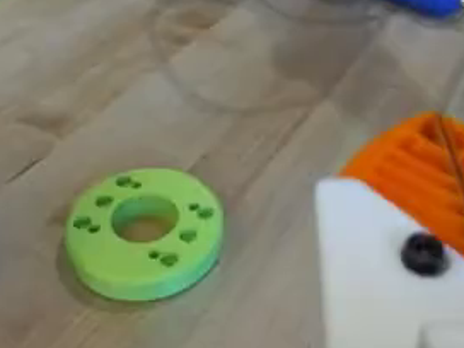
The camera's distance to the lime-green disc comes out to 375 mm.
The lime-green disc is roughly 86 mm across.
